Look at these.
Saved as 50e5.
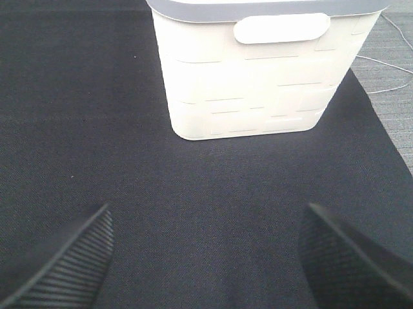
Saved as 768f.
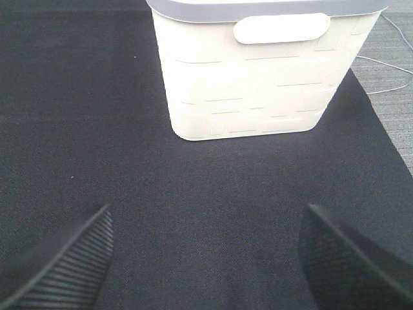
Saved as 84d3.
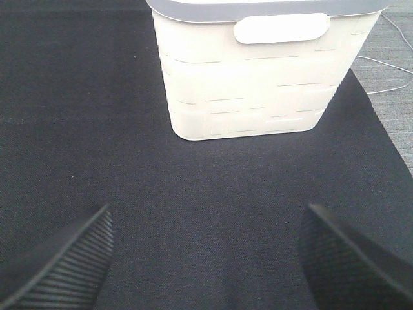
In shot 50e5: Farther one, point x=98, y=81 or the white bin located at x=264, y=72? Point x=98, y=81
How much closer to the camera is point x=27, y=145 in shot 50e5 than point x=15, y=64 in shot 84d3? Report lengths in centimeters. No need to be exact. 10 centimeters
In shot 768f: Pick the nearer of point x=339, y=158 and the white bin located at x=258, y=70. The white bin located at x=258, y=70
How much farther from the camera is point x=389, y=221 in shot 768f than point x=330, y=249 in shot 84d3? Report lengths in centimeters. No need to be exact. 28 centimeters
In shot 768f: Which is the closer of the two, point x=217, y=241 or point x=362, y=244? Point x=362, y=244
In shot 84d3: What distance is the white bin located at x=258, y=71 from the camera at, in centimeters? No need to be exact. Roughly 35 centimeters
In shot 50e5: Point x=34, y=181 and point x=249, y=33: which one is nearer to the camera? Point x=249, y=33
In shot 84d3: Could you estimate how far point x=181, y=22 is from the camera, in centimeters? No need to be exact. Roughly 29 centimeters
